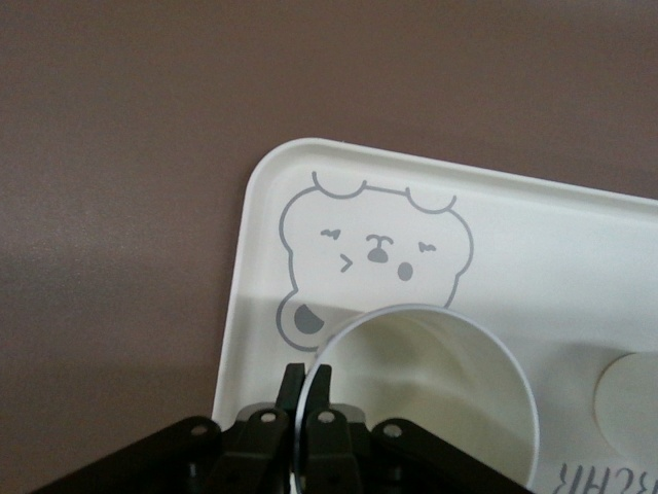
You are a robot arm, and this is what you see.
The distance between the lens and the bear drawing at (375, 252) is 20.7 centimeters.
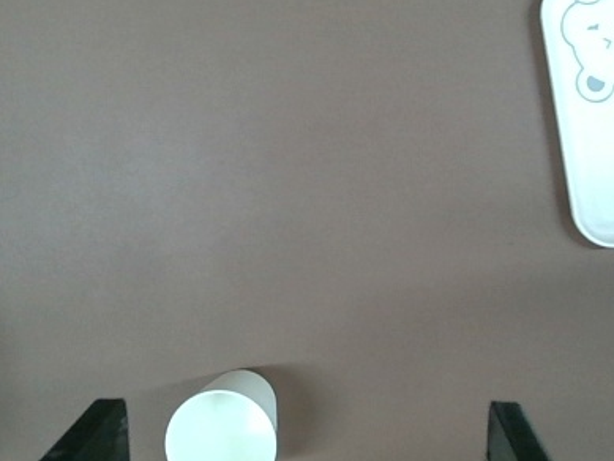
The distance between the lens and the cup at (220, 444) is 43.3 centimeters.
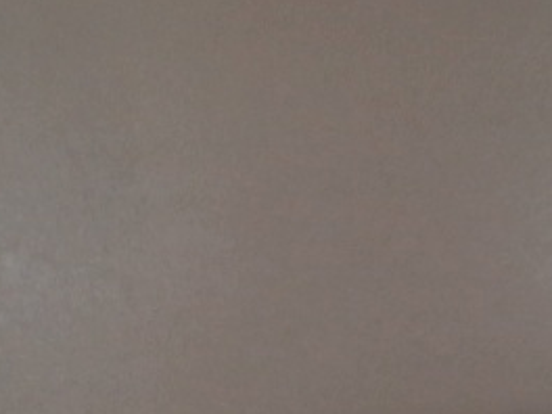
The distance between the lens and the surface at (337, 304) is 35.6 centimeters.
